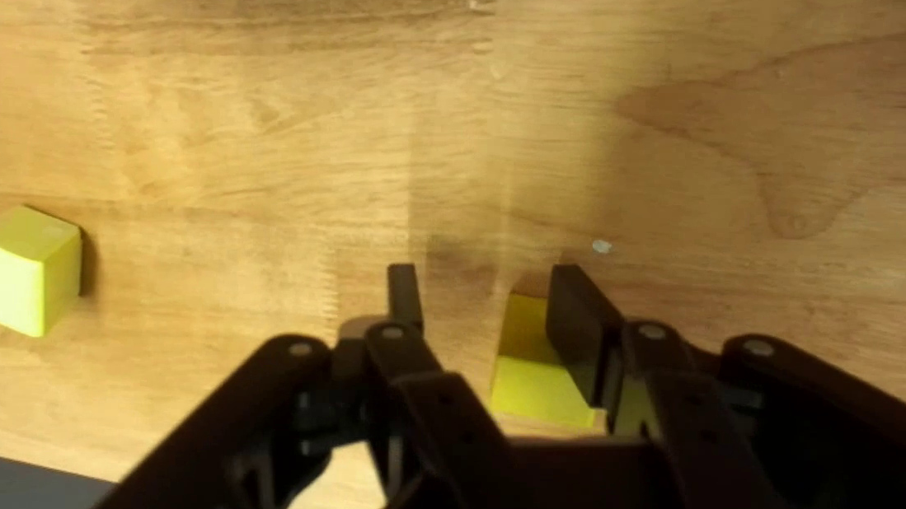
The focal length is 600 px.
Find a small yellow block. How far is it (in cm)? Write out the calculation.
Position in the image: (28, 244)
Edge pixels: (26, 207), (26, 333)
Span in pixels = 333 − 207 = 126 px
Actual span ≈ 4.8 cm
Depth = focal length × actual span ÷ span in pixels = 600 × 4.8 ÷ 126 = 22.9 cm
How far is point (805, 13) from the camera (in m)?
0.143
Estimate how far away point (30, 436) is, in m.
0.296
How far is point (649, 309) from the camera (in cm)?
18.3
